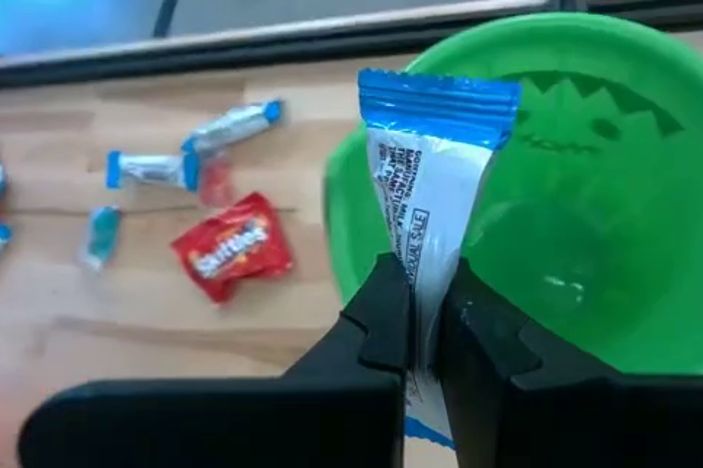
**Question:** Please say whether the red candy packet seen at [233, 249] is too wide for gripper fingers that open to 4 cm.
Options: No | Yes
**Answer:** Yes

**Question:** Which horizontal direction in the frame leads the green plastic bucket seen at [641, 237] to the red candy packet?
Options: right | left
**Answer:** left

